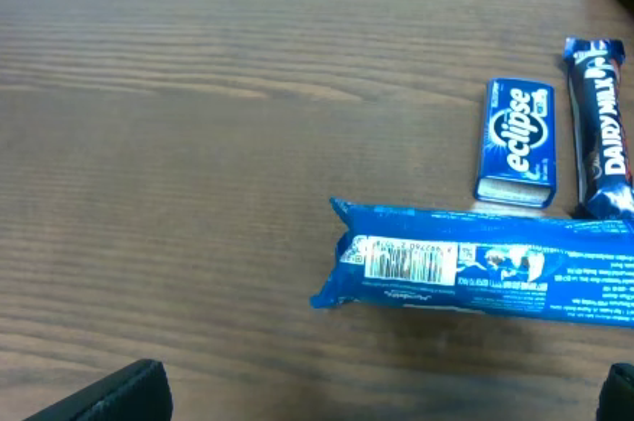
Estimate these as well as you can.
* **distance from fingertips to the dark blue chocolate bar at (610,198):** 6.8 in
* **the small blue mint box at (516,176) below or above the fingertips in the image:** above
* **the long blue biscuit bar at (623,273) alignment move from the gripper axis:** right: 3.8 in, down: 1.1 in
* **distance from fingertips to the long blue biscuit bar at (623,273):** 5.2 in
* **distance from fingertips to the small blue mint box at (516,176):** 6.5 in
